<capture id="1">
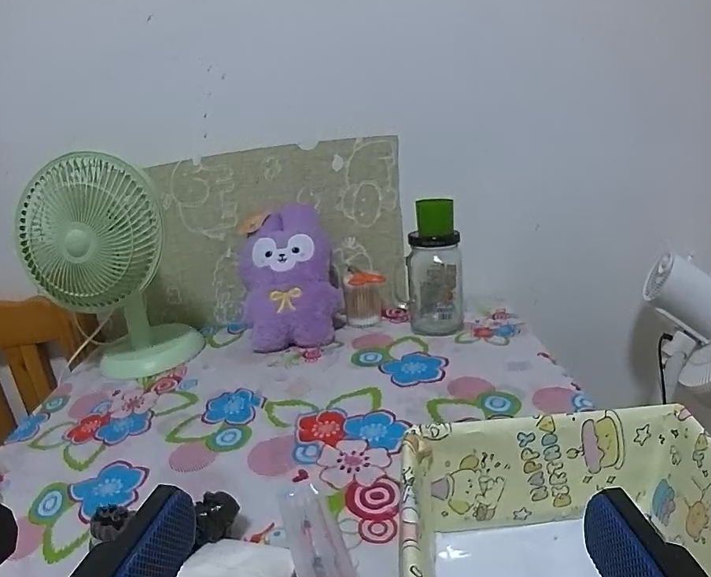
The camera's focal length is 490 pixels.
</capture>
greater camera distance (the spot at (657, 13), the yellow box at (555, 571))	spot at (657, 13)
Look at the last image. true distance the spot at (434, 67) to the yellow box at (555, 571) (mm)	702
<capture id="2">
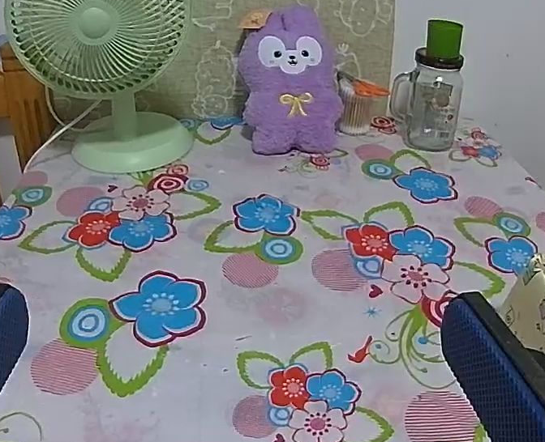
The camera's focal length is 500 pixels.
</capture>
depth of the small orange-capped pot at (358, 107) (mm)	731
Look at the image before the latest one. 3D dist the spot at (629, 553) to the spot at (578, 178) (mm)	793
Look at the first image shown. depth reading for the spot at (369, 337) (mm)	689
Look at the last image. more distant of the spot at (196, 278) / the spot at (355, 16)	spot at (355, 16)
